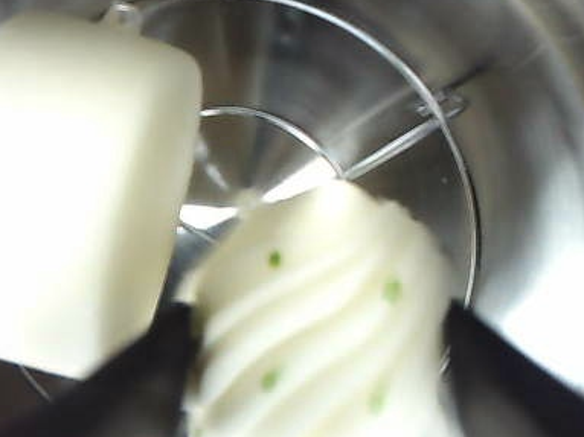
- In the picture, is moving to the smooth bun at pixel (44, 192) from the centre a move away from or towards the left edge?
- towards
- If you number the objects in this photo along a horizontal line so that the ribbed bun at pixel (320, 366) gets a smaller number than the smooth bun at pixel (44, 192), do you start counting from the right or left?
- right
